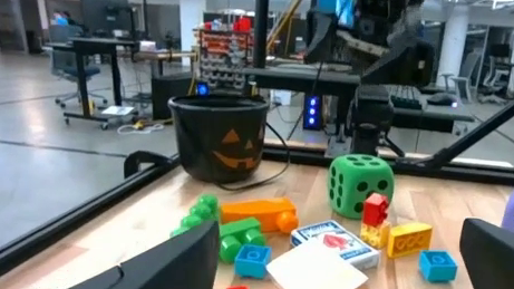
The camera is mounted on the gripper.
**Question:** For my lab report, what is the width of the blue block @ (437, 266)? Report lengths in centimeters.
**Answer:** About 4.0 cm.

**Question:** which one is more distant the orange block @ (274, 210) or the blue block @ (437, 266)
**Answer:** The orange block.

